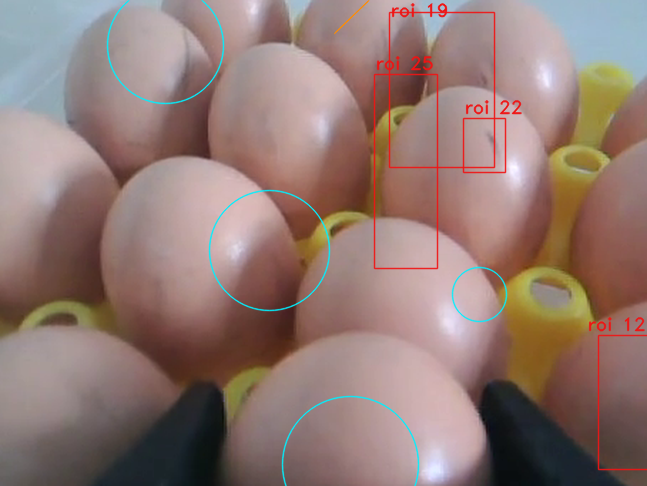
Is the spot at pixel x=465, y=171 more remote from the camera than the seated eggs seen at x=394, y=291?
yes

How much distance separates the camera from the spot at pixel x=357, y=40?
19.3 centimetres

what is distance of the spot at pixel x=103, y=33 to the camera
18.3 centimetres

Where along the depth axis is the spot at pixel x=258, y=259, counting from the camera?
14.1 centimetres

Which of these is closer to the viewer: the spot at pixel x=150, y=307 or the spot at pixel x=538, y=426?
the spot at pixel x=538, y=426

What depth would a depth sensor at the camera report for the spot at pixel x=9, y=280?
15.0 centimetres

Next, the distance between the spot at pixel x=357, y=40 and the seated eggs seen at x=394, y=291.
9.8 centimetres

